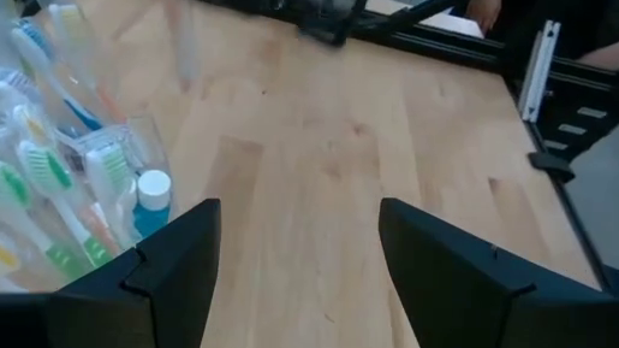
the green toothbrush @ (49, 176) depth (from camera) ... 18.1 centimetres
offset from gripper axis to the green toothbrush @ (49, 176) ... 11.0 centimetres left / 2.1 centimetres down
